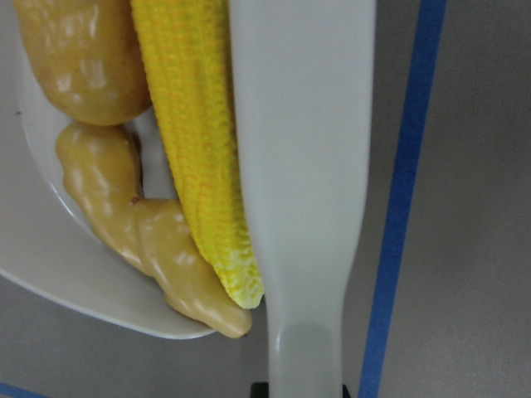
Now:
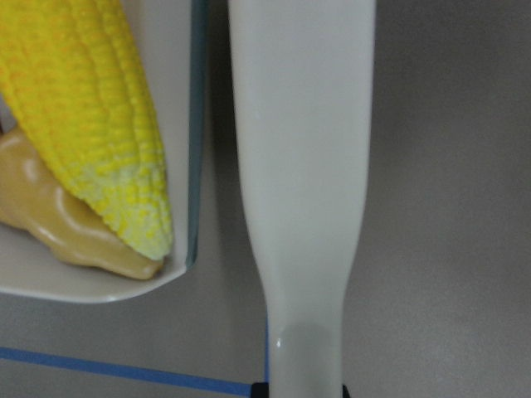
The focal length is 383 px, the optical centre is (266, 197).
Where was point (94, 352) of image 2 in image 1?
out of view
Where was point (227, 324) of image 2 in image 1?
out of view
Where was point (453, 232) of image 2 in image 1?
out of view
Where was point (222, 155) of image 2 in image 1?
hidden
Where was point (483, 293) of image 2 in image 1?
out of view
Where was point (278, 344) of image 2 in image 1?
moved
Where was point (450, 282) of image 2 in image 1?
out of view
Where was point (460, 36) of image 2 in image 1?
out of view
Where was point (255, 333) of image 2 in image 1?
out of view
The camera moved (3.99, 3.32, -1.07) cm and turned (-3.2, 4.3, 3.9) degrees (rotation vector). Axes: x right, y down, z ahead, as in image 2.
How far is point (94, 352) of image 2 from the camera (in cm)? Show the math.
In image 1: out of view, so can't triangulate
Estimated depth: about 26.5 cm
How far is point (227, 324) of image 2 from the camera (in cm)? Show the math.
In image 1: out of view, so can't triangulate
Estimated depth: about 23.8 cm
